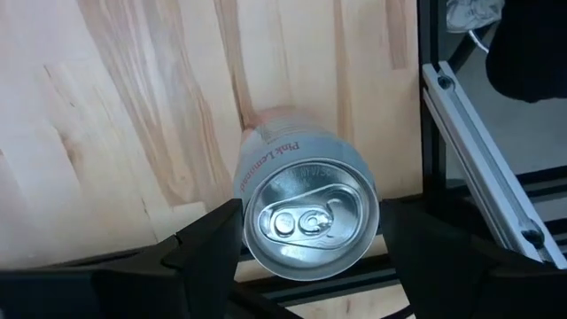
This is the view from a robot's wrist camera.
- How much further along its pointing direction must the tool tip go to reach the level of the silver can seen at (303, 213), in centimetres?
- approximately 1.1 cm
